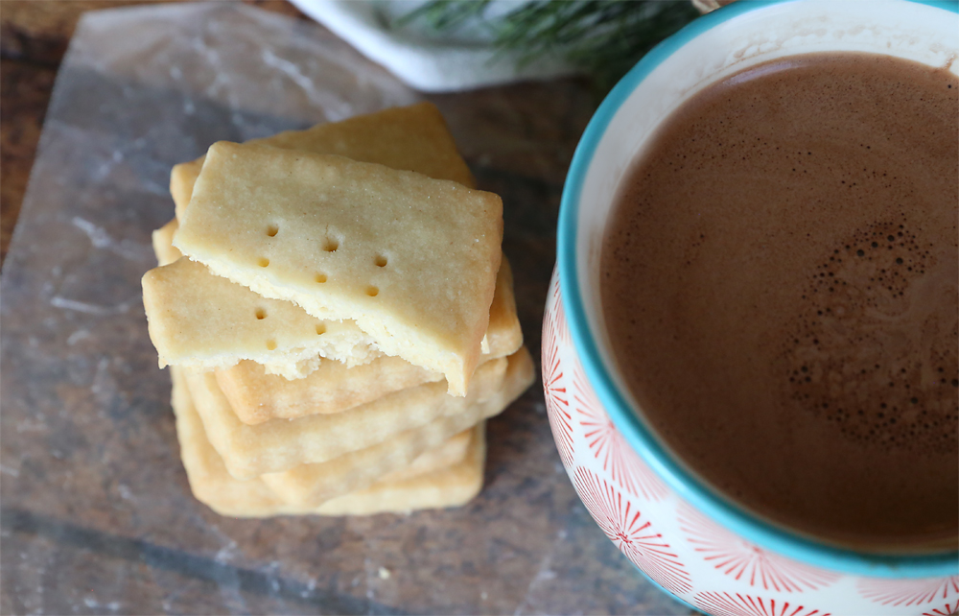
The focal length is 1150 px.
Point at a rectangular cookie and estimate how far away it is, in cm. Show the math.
Position in the image: (340, 426)
Endpoints: (211, 440), (530, 380)
Size in pixels = √((530 - 211)² + (440 - 380)²) = 325 px
Physical size ≈ 6.3 cm
Distance = focal length · physical size / size in pixels = 1150 · 6.3 / 325 = 22.3 cm
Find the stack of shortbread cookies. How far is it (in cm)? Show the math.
Position in the image: (336, 319)
Endpoints: (330, 512), (344, 121)
Size in pixels = √((344 - 330)² + (512 - 121)²) = 391 px
Physical size ≈ 7.1 cm
Distance = focal length · physical size / size in pixels = 1150 · 7.1 / 391 = 20.9 cm
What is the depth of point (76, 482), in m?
0.259
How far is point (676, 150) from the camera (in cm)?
20.1
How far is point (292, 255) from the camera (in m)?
0.199
